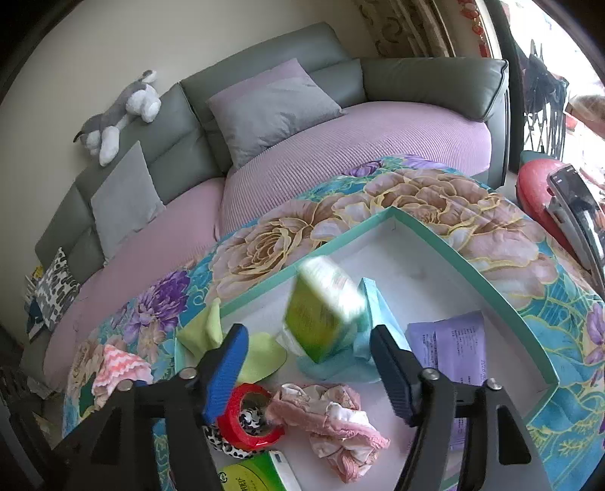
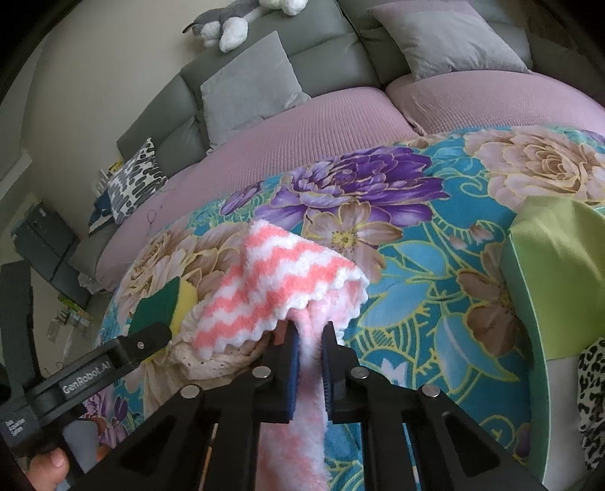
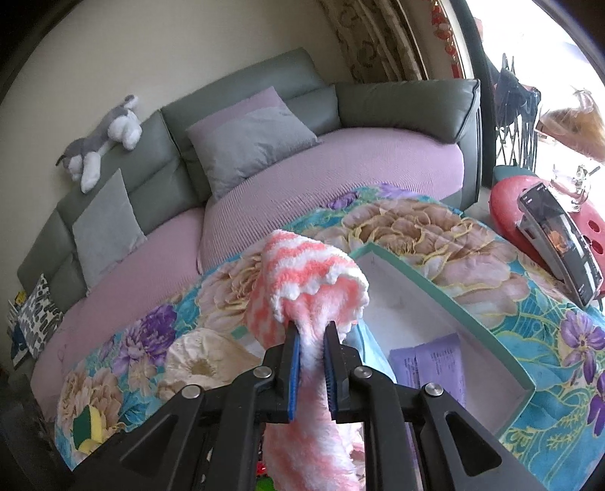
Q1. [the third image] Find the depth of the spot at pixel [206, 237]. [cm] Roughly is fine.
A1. The distance from the camera to the spot at pixel [206, 237] is 56 cm.

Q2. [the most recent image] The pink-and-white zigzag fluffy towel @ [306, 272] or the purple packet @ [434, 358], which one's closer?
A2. Comparing the purple packet @ [434, 358] with the pink-and-white zigzag fluffy towel @ [306, 272], the nearer to the camera is the pink-and-white zigzag fluffy towel.

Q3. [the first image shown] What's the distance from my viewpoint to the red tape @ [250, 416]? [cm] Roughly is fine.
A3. The red tape @ [250, 416] has a depth from the camera of 15 cm.

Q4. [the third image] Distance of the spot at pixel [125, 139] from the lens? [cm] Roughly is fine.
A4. Relative to the camera, the spot at pixel [125, 139] sits at a depth of 66 cm.

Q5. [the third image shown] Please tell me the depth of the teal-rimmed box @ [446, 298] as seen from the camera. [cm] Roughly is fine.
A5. Seen from the camera, the teal-rimmed box @ [446, 298] lies at a depth of 18 cm.

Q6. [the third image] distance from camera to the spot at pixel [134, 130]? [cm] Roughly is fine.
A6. The depth of the spot at pixel [134, 130] is 67 cm.

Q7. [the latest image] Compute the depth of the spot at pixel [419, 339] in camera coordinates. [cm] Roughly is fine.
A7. The distance between the lens and the spot at pixel [419, 339] is 19 cm.

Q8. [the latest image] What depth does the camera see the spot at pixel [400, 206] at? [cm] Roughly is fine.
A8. The spot at pixel [400, 206] is at a depth of 34 cm.

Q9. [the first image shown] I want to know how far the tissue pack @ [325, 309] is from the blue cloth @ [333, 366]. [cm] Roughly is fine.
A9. As the crow flies, the tissue pack @ [325, 309] to the blue cloth @ [333, 366] is 5 cm.

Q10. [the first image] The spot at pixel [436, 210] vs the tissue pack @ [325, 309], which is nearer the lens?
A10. Of the two, the spot at pixel [436, 210] and the tissue pack @ [325, 309], the one nearest the camera is the tissue pack @ [325, 309].

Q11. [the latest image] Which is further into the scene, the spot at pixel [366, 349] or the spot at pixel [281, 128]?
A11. In terms of distance to the camera, between the spot at pixel [366, 349] and the spot at pixel [281, 128] the larger belongs to the spot at pixel [281, 128].

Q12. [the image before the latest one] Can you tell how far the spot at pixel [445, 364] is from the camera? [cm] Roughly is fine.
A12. The camera depth at the spot at pixel [445, 364] is 10 cm.

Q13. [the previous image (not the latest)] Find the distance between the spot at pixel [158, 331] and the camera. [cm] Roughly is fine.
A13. Seen from the camera, the spot at pixel [158, 331] lies at a depth of 14 cm.

